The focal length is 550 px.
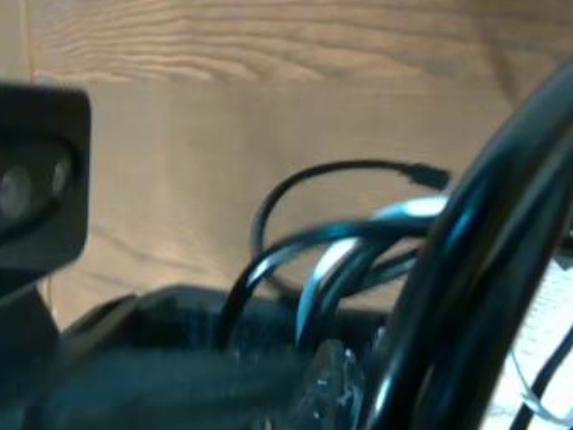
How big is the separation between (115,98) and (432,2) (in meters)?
0.426

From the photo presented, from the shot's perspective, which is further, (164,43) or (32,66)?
(32,66)

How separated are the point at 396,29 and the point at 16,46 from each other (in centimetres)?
66.8

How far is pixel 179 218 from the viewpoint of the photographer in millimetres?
569

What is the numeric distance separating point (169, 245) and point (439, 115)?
356mm

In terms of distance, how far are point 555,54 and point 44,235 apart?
0.819 feet

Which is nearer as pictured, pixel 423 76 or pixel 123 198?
pixel 423 76

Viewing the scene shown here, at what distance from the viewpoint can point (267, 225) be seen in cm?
46.2

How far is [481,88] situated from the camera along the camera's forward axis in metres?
0.297

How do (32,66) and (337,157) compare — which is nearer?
(337,157)

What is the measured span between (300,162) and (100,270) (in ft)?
1.376

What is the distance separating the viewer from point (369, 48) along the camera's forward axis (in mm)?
353

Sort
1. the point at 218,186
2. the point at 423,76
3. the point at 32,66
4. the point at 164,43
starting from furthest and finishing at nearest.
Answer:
the point at 32,66 > the point at 164,43 > the point at 218,186 > the point at 423,76

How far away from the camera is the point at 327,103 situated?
38.9 centimetres

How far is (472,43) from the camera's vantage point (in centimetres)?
29.6

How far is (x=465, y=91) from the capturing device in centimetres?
30.5

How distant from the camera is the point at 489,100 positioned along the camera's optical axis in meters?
0.294

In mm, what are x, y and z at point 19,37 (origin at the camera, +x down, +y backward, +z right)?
(-253, -812, -377)

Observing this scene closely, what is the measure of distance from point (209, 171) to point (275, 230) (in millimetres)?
102

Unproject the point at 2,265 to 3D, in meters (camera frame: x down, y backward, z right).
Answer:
(0.010, -0.111, -0.054)

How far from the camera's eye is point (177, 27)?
52.0cm

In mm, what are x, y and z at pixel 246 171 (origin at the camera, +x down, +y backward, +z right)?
(-38, -473, -32)

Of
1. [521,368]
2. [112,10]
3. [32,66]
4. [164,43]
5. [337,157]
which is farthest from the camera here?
[32,66]
